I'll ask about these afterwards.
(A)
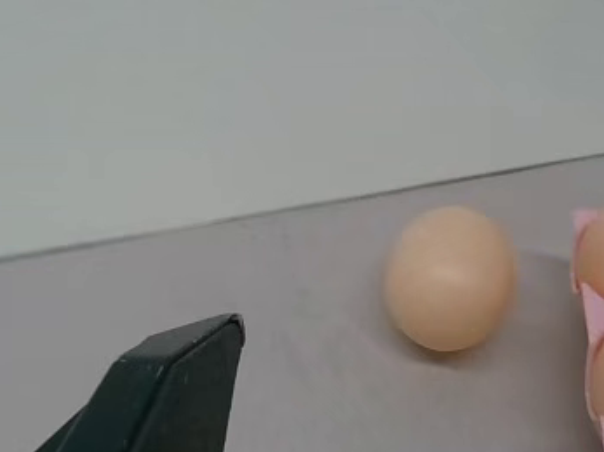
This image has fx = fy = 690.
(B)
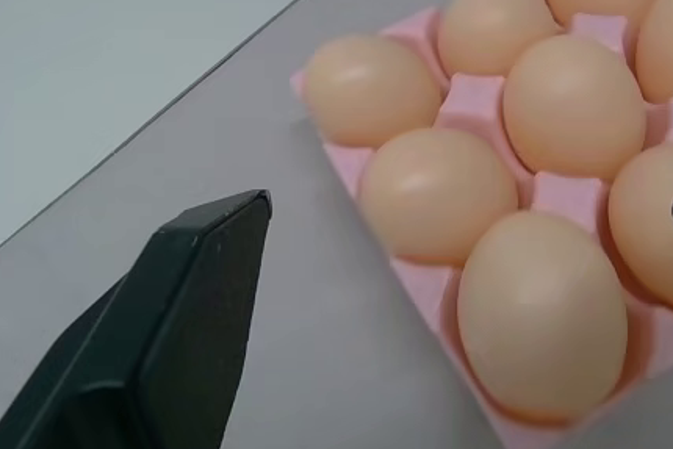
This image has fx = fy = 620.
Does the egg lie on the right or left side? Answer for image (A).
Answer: right
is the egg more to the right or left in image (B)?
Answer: right
